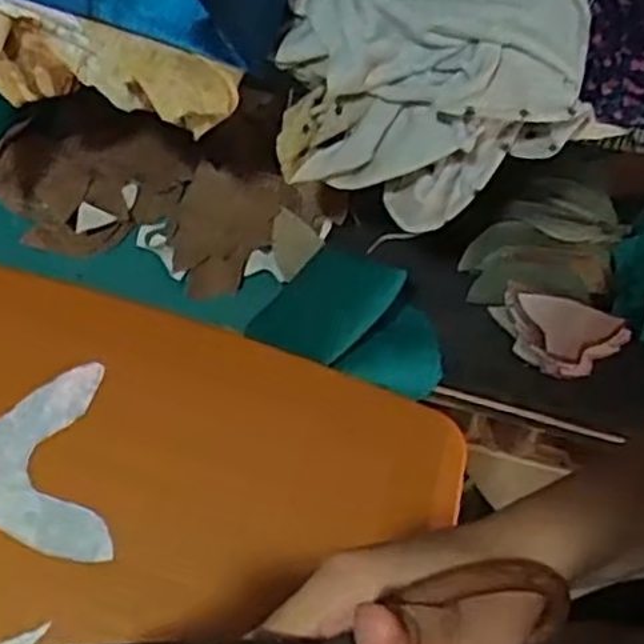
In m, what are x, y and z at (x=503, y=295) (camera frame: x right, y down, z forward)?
(0.159, -0.024, 0.768)

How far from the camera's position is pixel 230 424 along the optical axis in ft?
1.96

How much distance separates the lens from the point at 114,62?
1.777ft

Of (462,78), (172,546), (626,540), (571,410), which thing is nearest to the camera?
(626,540)

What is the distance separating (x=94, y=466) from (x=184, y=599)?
0.11 meters

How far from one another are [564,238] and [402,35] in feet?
1.05

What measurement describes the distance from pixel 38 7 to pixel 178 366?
25.8 cm

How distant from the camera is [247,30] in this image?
0.51 m

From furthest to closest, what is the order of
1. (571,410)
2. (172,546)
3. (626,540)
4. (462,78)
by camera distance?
(571,410), (172,546), (462,78), (626,540)

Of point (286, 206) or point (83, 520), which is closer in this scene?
point (83, 520)

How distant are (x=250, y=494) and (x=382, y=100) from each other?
10.45 inches

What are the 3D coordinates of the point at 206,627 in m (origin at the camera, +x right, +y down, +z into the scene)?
(-0.071, 0.187, 0.541)

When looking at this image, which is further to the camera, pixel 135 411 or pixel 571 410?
pixel 571 410

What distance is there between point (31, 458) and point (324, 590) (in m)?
0.34

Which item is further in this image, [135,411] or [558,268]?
[558,268]

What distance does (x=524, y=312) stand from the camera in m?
0.74

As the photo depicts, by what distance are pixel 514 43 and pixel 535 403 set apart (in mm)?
348

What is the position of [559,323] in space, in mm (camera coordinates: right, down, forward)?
(198, 1, 732)

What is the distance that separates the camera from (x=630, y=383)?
0.73 m

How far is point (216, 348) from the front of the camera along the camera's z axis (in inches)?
24.74

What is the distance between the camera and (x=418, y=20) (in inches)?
19.29

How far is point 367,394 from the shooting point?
627mm

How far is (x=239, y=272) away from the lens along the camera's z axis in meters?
0.77
